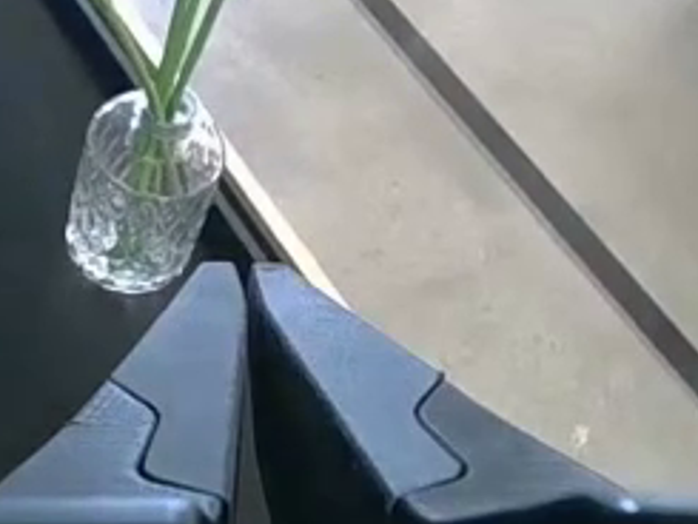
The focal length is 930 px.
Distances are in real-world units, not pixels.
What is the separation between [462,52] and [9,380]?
168.9 centimetres

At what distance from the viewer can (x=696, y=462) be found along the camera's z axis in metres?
1.631

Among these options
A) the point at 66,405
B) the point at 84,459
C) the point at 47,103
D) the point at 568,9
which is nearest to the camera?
the point at 84,459

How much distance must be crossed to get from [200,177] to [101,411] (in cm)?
33.8

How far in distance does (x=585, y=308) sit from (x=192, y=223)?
1.378 m

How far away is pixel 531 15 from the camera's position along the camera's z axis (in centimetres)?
212.8

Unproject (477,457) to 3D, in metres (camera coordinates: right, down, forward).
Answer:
(0.008, 0.013, 0.067)

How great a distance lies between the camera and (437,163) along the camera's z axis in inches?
69.92

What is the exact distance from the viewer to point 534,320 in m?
1.665

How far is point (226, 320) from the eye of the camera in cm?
8.8

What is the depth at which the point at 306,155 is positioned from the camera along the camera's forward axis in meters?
1.677

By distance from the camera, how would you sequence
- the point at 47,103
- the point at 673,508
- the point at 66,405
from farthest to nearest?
the point at 47,103 > the point at 66,405 > the point at 673,508

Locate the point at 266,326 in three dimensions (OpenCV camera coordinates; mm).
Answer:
(-8, 6, 91)

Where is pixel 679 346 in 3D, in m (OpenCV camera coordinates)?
(0.556, 0.137, 1.750)

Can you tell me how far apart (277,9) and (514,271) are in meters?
0.691

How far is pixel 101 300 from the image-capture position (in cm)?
44.4

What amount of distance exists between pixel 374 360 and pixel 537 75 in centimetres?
201.2

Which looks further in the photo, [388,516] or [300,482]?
[300,482]

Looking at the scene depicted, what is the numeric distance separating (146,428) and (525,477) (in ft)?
0.085

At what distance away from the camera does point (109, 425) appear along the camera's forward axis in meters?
0.067

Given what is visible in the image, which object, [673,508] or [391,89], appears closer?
[673,508]

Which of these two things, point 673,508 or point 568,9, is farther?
point 568,9

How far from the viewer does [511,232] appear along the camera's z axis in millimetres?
1755
